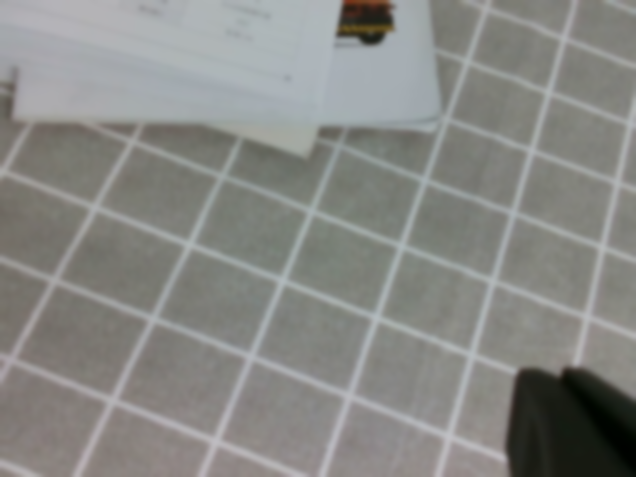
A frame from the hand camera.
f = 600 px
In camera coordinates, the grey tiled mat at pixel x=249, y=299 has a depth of 0.290 m.
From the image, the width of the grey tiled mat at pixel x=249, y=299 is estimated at 0.044 m.
